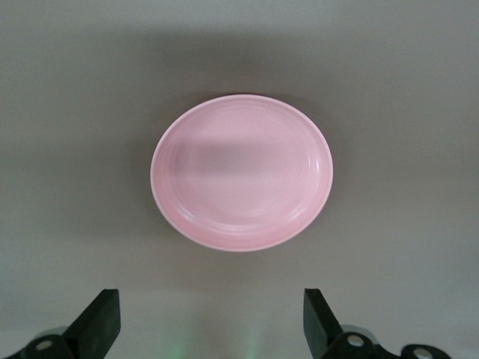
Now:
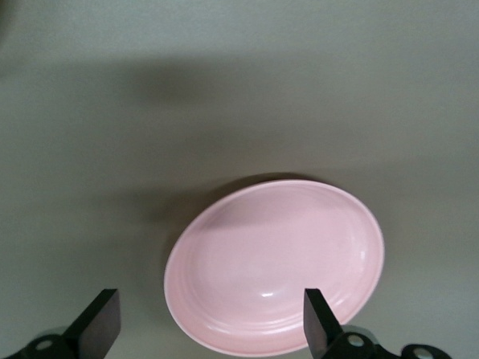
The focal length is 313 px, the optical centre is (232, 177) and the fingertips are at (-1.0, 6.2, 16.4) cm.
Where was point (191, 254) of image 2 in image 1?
[175, 153]
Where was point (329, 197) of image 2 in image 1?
[292, 120]
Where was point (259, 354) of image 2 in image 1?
[235, 249]
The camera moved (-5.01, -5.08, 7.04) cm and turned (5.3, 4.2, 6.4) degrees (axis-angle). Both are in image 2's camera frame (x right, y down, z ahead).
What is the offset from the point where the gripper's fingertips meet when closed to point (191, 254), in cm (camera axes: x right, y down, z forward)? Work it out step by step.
Same point in image 1: (175, 153)
Lens distortion: small
Corrected for the turn = (175, 153) rotated by (-5.3, -4.2, -6.4) degrees = (150, 190)
Parallax in y = 190 - 254 = -64 px
Pixels from centre = 190 - 177 = 13 px
Depth = (focal length * move down - pixels from centre * move ahead) / parallax = (313 * (-5.08) - 13 * 7.04) / (-64) = (-1590.04 - 91.52) / (-64) = -1681.56 / (-64) = 26.3 cm
Right of the camera = (x - centre x) * depth / focal length = (191 - 232) * 26.3 / 313 = -3.4 cm
Down from the camera = (y - centre y) * depth / focal length = (254 - 177) * 26.3 / 313 = 6.5 cm
Offset = (right, down, depth) - fingertips = (-3.4, 6.5, 26.3) - (-1.0, 6.2, 16.4) = (-2.4, 0.3, 9.9) cm
Between the fingers? no
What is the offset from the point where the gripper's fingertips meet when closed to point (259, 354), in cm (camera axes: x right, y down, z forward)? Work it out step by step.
Same point in image 1: (235, 249)
Lens distortion: small
Corrected for the turn = (235, 249) rotated by (-5.3, -4.2, -6.4) degrees = (222, 281)
Parallax in y = 281 - 354 = -73 px
Pixels from centre = 281 - 177 = 104 px
Depth = (focal length * move down - pixels from centre * move ahead) / parallax = (313 * (-5.08) - 104 * 7.04) / (-73) = (-1590.04 - 732.16) / (-73) = -2322.2 / (-73) = 31.8 cm
Right of the camera ~ 2.8 cm
Down from the camera ~ 18.2 cm
Offset = (right, down, depth) - fingertips = (2.8, 18.2, 31.8) - (-1.0, 6.2, 16.4) = (3.8, 12.0, 15.4) cm
Between the fingers? no
